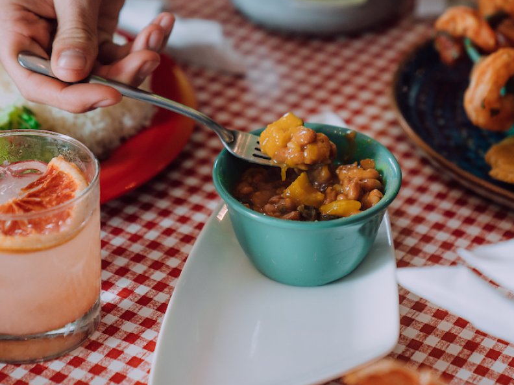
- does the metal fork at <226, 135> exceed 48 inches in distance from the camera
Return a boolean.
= False
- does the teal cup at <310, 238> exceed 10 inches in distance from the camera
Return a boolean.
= True
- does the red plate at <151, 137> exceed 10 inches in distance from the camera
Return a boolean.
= True
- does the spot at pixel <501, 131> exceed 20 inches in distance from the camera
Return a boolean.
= True
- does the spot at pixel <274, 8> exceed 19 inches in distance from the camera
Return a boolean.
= True
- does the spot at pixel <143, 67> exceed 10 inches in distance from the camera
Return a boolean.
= True
